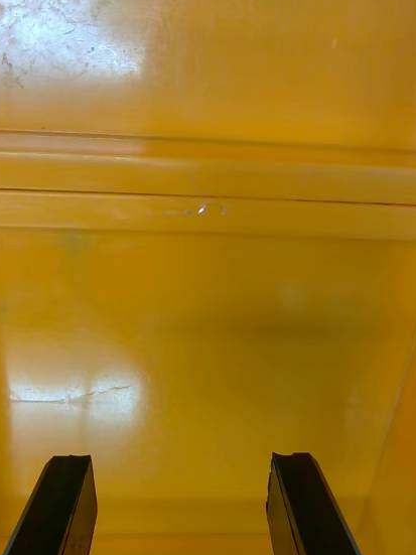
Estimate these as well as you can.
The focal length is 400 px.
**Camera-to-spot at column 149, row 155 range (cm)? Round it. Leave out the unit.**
20

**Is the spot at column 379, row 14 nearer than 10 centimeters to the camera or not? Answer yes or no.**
No

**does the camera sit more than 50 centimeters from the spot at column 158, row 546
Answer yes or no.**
No

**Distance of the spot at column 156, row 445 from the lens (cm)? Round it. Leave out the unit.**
29

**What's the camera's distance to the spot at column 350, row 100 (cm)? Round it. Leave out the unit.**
22

